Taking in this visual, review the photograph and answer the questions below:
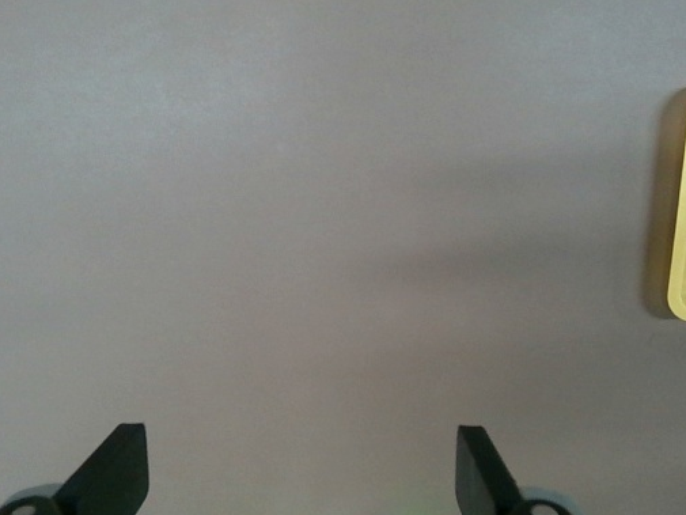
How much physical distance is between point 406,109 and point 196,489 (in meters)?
0.53

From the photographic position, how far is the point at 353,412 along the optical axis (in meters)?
0.64

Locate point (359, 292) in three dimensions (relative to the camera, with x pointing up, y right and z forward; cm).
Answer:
(-4.0, 1.9, 60.4)

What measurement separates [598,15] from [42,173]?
2.005 feet

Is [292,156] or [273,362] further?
[273,362]

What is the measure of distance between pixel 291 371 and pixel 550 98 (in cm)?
41.9

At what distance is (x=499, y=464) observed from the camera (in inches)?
4.99

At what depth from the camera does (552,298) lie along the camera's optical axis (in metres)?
0.61

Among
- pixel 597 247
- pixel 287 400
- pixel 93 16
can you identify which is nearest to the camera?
pixel 93 16

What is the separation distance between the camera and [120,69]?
54.6 cm

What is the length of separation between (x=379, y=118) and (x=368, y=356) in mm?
271

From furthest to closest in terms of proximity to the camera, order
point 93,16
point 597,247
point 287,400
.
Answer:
point 287,400 → point 597,247 → point 93,16

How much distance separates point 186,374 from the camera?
2.058 ft

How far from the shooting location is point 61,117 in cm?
55.8

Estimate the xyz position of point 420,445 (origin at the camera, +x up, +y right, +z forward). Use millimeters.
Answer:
(-232, 96, 649)

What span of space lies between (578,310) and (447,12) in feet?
1.18

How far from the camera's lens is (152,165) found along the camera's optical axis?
570 millimetres

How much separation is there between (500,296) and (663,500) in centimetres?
35.3

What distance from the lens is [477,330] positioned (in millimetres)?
616

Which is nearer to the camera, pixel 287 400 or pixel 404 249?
pixel 404 249

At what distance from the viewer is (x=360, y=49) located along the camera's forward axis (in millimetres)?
544

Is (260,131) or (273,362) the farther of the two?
(273,362)

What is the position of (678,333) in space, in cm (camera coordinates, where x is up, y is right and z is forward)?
(-8.9, 39.3, 61.6)
